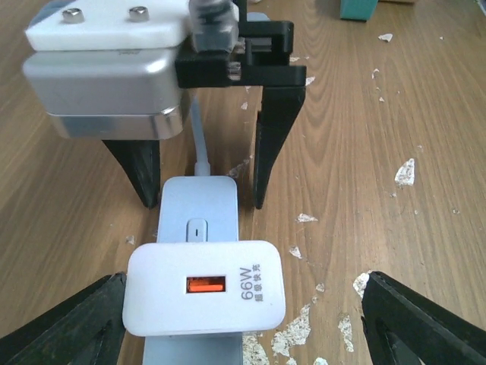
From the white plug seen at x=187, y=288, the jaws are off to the right as seen in the photo.
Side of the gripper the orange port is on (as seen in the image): left
